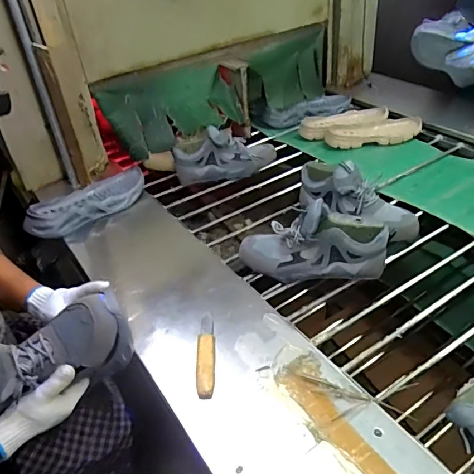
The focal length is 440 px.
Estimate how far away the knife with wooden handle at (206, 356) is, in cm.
72.1
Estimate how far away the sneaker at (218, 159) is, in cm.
125.6
